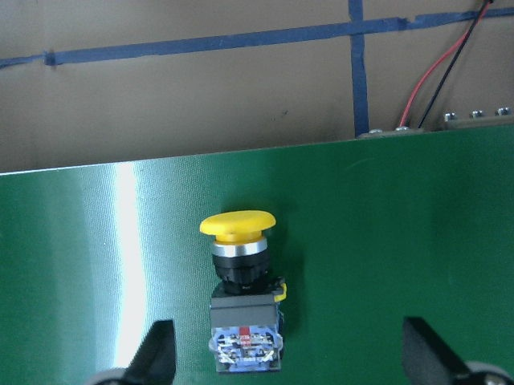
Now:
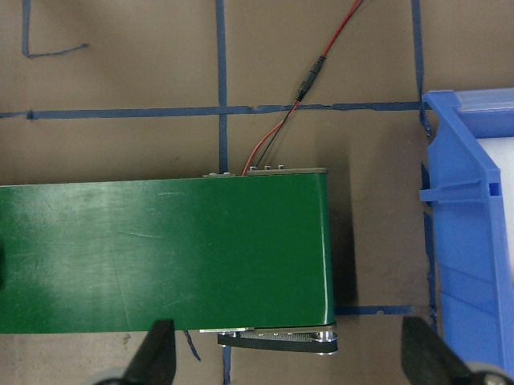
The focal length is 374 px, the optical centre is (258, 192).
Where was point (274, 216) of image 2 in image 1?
[504, 204]
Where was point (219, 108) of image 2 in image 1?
[351, 25]
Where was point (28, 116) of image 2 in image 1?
[48, 61]
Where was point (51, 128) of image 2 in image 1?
[84, 77]
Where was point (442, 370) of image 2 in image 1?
on the gripper
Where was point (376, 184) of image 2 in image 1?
out of view
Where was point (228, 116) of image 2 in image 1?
[366, 37]
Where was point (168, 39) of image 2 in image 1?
out of view
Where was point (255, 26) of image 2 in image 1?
out of view
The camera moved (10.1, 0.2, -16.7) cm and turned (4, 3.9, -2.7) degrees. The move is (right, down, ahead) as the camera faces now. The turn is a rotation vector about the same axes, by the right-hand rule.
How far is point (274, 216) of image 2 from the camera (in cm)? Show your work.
In image 1: (504, 204)
Lens distortion: small
With the camera's turn undone = (504, 204) rotated by (-4, -3.9, 2.7) degrees = (469, 240)
Parallax in x = 469 - 274 = 195 px
Pixels from centre = 469 - 258 = 211 px
Depth = (focal length · move right - pixels from centre · move ahead) / parallax = (374 · 10.1 - 211 · (-16.7)) / 195 = (3777.4 - (-3523.7)) / 195 = 7301.1 / 195 = 37.4 cm
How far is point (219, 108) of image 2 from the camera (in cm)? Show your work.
In image 1: (351, 25)
Lens distortion: small
With the camera's turn undone = (351, 25) rotated by (-4, -3.9, 2.7) degrees = (329, 61)
Parallax in x = 329 - 219 = 110 px
Pixels from centre = 329 - 258 = 71 px
Depth = (focal length · move right - pixels from centre · move ahead) / parallax = (374 · 10.1 - 71 · (-16.7)) / 110 = (3777.4 - (-1185.7)) / 110 = 4963.1 / 110 = 45.1 cm
